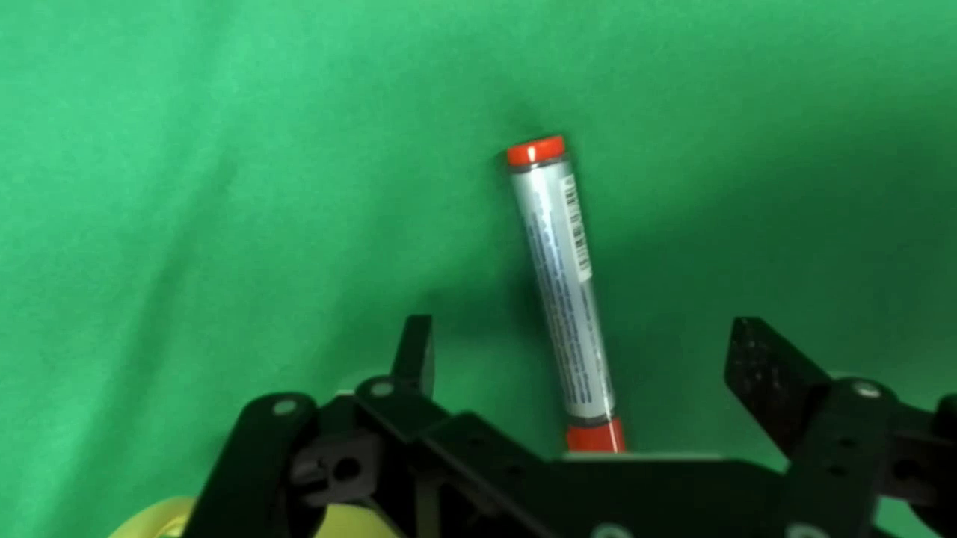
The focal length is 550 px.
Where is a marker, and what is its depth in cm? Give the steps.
Location: (564, 291)
Edges: (542, 303), (593, 293)
Size in pixels = sqrt((593 - 542)^2 + (303 - 293)^2) = 52 px
Physical size ≈ 1.6 cm
Depth = focal length * physical size / size in pixels = 550 * 1.6 / 52 = 16.9 cm
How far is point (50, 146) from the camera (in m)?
0.156
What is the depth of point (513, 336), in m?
0.184
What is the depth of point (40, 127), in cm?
15.4
